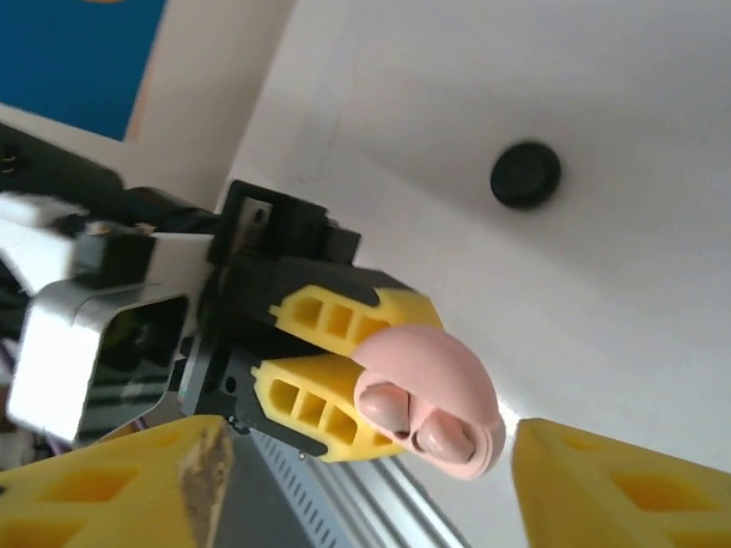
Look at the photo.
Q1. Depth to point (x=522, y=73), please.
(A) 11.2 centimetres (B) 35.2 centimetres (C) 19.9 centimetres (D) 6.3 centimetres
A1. (B)

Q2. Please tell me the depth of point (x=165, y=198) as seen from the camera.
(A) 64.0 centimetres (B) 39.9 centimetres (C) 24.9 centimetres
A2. (C)

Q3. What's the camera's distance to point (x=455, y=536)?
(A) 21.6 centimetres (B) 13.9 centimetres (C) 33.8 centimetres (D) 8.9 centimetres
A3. (C)

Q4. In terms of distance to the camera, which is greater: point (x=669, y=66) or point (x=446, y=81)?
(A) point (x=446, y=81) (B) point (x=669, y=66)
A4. (A)

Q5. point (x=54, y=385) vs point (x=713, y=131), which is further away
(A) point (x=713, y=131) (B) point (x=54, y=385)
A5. (A)

